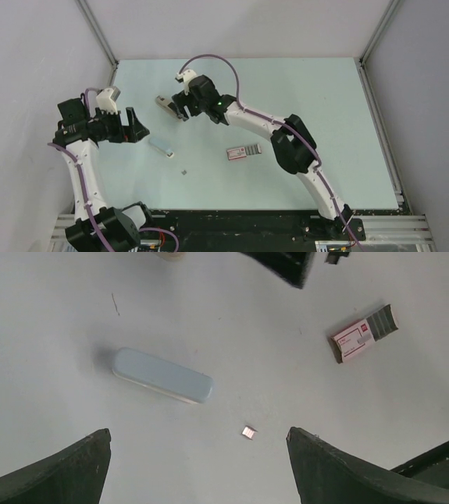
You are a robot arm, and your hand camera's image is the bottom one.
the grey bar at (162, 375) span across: 0.032 metres.
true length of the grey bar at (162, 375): 0.101 metres.
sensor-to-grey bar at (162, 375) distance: 0.299 metres.
